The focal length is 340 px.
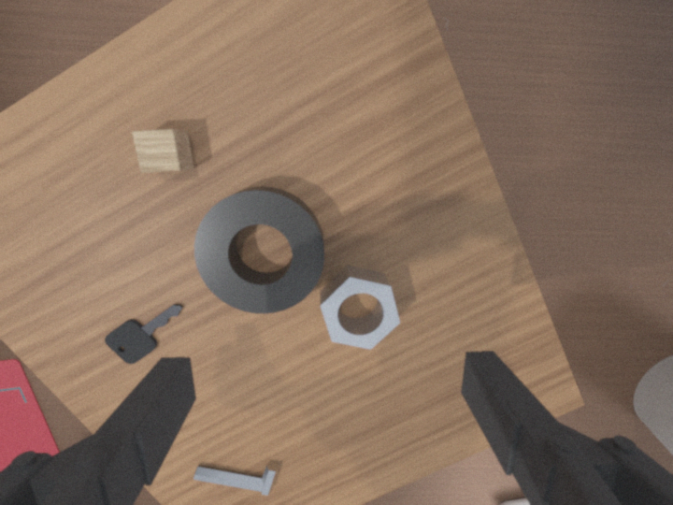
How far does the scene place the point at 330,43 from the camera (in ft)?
0.540

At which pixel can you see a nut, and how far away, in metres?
[365, 324], 0.197 metres

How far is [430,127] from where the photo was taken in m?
0.178

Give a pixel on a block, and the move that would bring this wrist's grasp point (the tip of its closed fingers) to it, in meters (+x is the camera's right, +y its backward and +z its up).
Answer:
(163,151), offset (-0.077, -0.025, 0.093)

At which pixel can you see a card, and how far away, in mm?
(21, 416), 216 mm

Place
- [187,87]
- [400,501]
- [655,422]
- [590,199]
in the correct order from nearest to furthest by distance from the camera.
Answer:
[187,87] → [590,199] → [655,422] → [400,501]

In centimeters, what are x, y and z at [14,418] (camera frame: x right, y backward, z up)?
(-20.2, -21.6, -10.4)

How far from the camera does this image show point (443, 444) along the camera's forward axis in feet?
0.781

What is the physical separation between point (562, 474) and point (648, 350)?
20.8cm

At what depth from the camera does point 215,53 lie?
16.3cm

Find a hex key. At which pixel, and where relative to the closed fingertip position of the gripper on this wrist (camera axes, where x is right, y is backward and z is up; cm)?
[239, 477], offset (-6.2, -9.9, -10.4)

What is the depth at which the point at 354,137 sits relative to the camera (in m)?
0.177

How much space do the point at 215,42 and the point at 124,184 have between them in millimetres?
84

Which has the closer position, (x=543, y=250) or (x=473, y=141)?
(x=473, y=141)

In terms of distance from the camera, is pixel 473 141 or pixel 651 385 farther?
pixel 651 385

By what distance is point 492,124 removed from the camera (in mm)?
179

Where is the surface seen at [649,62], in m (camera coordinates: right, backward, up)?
(0.158, -0.174, 0.096)

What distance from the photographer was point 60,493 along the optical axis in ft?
0.244

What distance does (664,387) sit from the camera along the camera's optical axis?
215mm

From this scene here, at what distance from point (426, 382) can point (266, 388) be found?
0.337 feet

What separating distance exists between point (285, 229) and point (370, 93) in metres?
0.080
